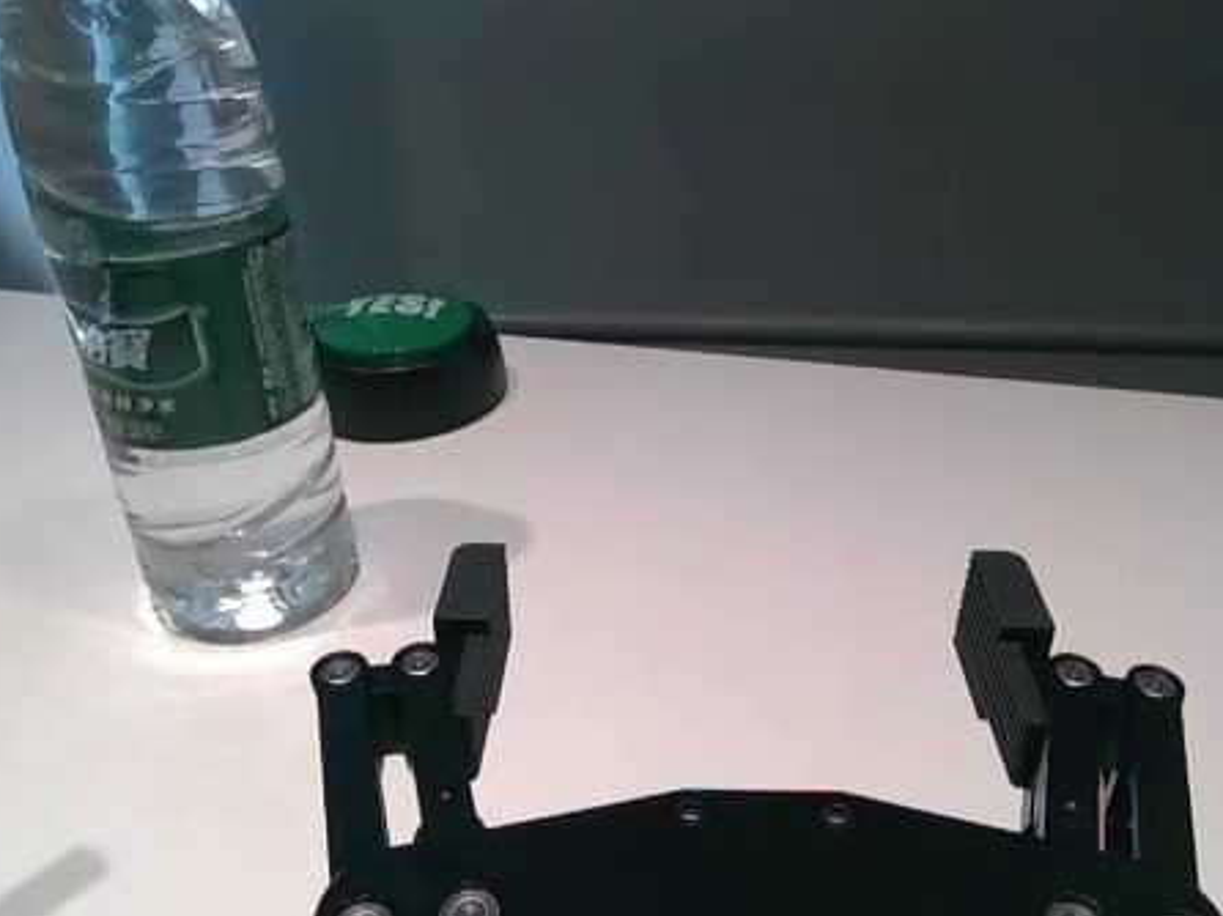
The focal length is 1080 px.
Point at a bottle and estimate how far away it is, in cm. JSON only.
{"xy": [168, 226], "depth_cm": 25.4}
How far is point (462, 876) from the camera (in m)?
0.106
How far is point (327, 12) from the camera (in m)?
0.900
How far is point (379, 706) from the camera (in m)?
0.145
